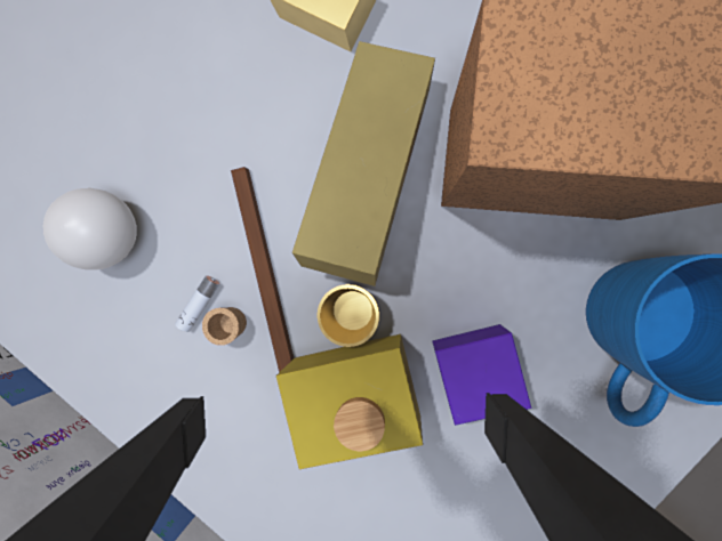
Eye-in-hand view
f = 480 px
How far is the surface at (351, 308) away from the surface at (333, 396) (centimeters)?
8.3
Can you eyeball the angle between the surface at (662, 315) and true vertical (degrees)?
90
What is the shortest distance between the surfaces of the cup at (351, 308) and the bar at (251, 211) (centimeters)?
3.8
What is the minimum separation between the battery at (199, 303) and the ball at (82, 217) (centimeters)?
6.2
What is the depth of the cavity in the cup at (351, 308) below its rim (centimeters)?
3.5
